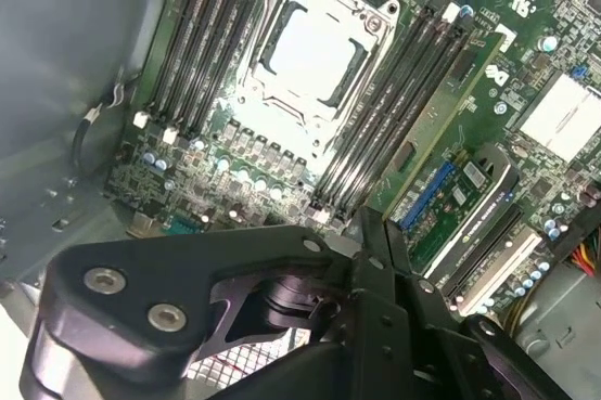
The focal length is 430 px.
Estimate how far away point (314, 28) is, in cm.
25.5
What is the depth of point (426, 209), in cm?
29.7
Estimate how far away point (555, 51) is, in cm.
26.3
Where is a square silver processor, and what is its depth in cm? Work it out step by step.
Pixel: (319, 51)
Edge pixels: (258, 30), (366, 88)
Size in the image = sqrt((366 - 258)**2 + (88 - 30)**2) = 123 px
Actual size ~ 7.5 cm
Distance from the camera = focal length * actual size / size in the image = 430 * 7.5 / 123 = 26.2 cm
